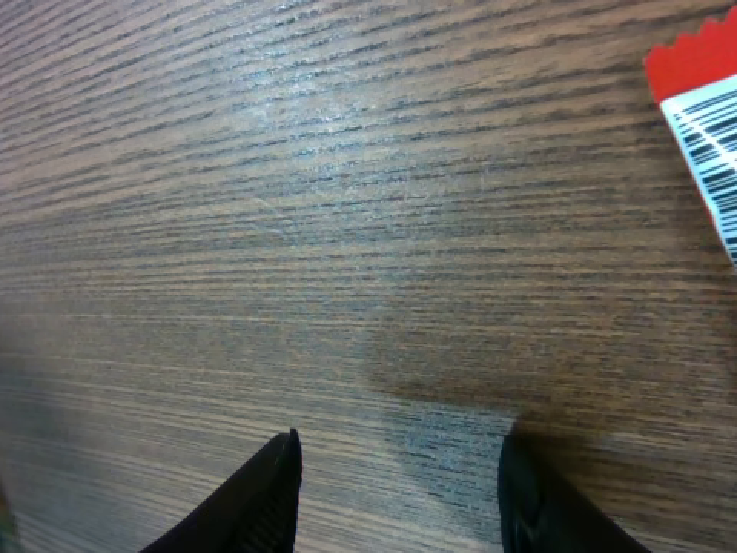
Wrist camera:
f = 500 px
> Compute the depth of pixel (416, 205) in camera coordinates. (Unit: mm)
About 92mm.
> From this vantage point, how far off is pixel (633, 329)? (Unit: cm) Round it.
The camera is 8cm from pixel (633, 329).
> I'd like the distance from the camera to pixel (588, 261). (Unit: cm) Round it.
I'd say 8cm.
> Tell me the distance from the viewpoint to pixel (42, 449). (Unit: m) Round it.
0.19m, roughly.
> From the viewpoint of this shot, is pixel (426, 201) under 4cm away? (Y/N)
N
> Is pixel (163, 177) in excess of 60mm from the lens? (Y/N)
Y
